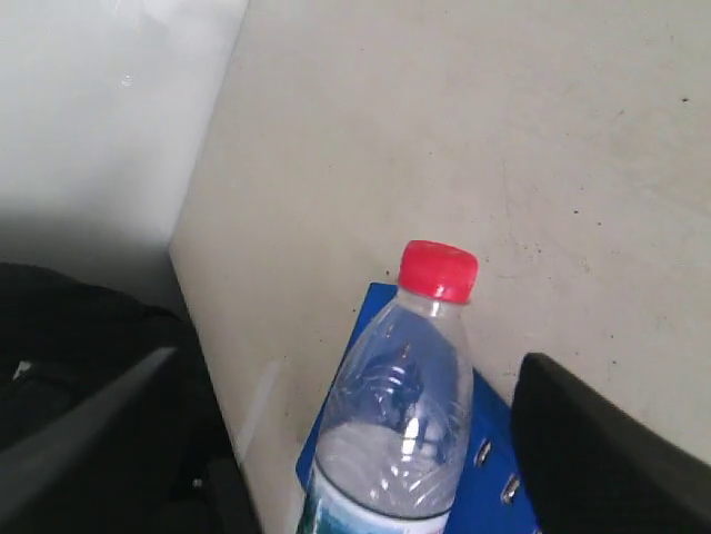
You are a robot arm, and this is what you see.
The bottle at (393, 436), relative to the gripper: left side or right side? right
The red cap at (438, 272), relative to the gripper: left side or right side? right
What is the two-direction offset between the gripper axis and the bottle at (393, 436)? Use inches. 0.7 inches to the right and 2.9 inches down
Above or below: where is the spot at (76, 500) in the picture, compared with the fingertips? below
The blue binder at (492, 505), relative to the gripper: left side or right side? right
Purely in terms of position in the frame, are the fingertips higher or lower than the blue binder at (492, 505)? higher
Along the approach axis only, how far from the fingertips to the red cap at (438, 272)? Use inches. 4.0 inches
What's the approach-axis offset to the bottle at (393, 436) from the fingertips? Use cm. 7.2 centimetres
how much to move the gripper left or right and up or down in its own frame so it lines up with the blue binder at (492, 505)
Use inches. 2.4 inches to the right and 4.5 inches down
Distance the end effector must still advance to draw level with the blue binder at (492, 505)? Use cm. 7.9 centimetres
